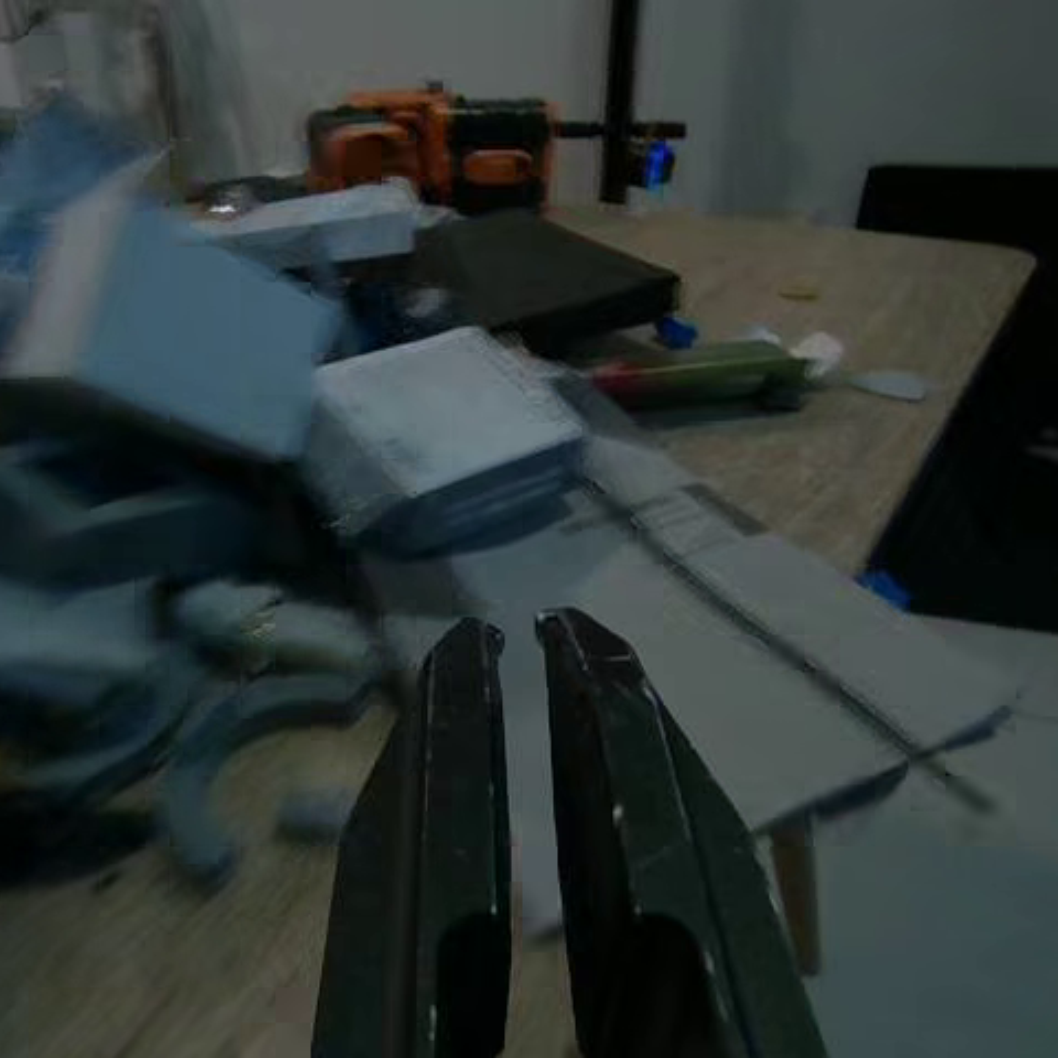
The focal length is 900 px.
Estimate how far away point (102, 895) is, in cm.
20.0
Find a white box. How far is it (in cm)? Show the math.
Position in the image: (441, 430)
Opposite edges: (320, 481), (572, 410)
Size in pixels = sqrt((572 - 320)^2 + (481 - 410)^2) = 262 px
Real size ≈ 8.4 cm
Depth = focal length * real size / size in pixels = 900 * 8.4 / 262 = 28.9 cm
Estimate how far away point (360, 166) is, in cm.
54.6
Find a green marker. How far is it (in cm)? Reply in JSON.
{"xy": [717, 371], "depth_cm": 38.6}
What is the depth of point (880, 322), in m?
0.485
